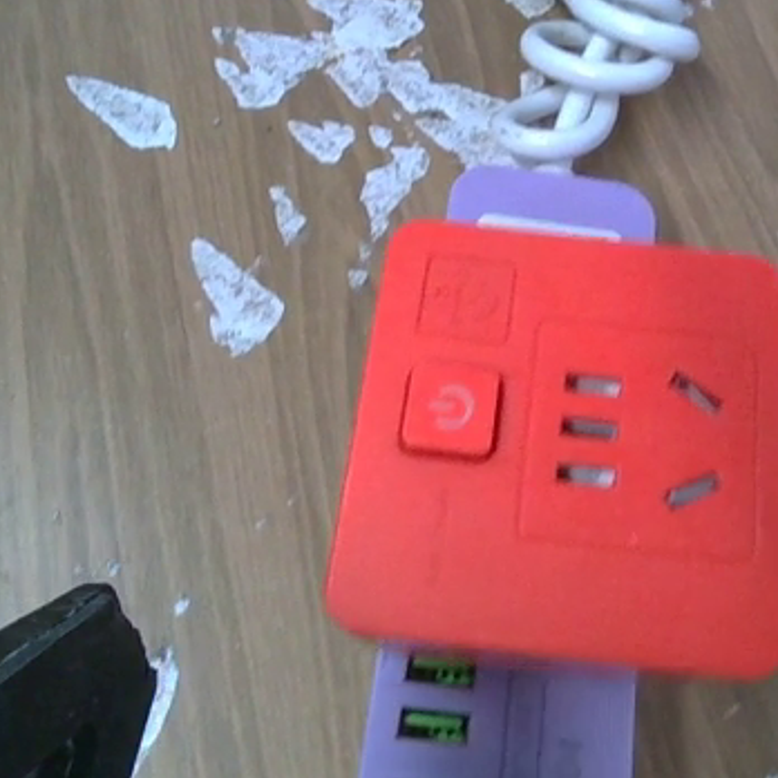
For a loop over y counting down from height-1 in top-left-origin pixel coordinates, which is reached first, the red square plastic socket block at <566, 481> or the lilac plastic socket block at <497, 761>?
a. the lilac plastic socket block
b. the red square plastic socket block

a.

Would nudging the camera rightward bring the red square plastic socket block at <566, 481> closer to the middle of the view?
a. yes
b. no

a.

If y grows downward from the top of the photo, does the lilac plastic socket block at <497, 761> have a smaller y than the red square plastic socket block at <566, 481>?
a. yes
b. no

b.

